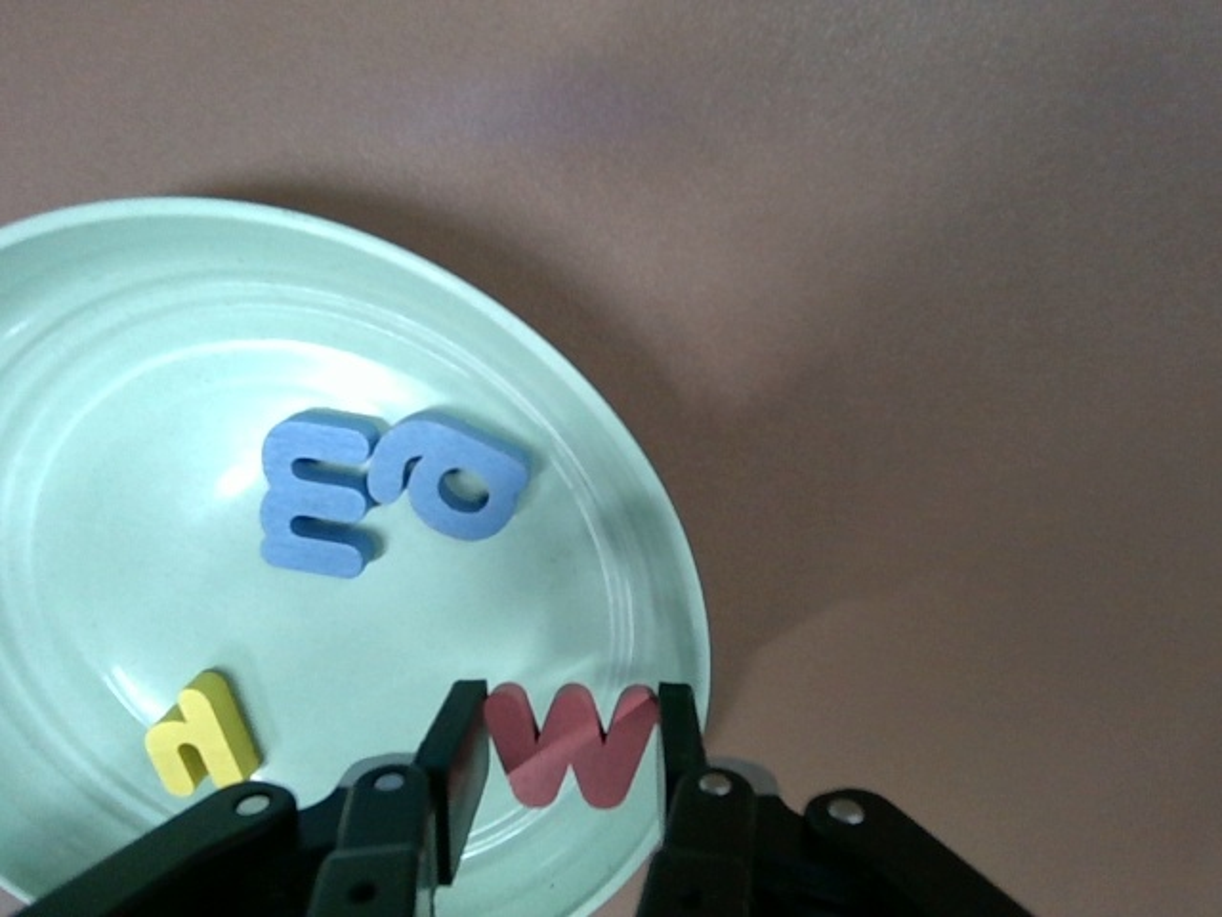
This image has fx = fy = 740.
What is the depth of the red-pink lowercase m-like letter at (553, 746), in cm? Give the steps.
Real span: about 2.9 cm
Edge pixels: (495, 746), (644, 746)
Span in the image = 644 - 495 = 149 px
Distance from the camera = focal length * real span / span in the image = 740 * 2.9 / 149 = 14.4 cm
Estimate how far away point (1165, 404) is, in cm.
16.7
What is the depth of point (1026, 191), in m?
0.154
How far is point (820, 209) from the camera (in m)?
0.156
